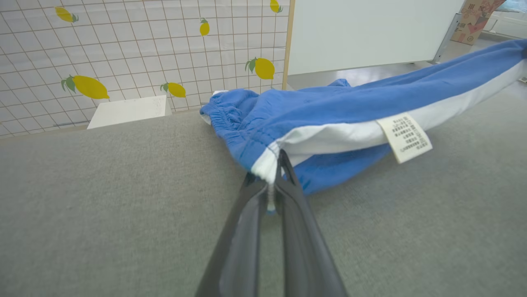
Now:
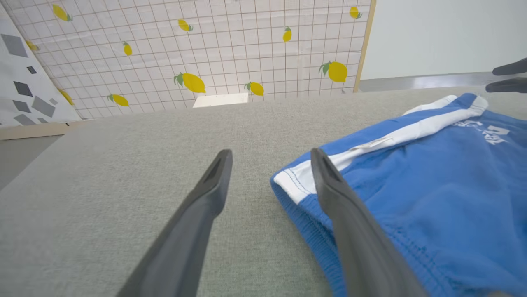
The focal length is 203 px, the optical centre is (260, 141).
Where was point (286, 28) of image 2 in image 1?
[202, 20]
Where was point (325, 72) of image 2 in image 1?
[252, 69]
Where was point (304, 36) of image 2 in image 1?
[224, 30]
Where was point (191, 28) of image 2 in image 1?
[76, 18]
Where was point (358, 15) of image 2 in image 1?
[279, 8]
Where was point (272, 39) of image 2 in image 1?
[187, 33]
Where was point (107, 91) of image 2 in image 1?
out of view
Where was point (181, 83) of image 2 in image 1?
[73, 88]
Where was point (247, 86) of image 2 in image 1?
[163, 87]
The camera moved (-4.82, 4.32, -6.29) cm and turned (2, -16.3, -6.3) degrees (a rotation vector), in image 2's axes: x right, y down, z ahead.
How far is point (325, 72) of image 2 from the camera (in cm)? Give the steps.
Match in image 1: (252, 69)
Lens distortion: small
Without the rotation = (252, 69) rotated by (-2, 16.3, 6.3) degrees = (318, 77)
Parallax in x = 318 - 325 = -7 px, too small to triangulate
Depth ≈ 82.4 cm
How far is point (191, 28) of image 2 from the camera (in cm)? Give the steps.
Match in image 1: (76, 18)
Lens distortion: too large to triangulate
Depth ≈ 71.2 cm
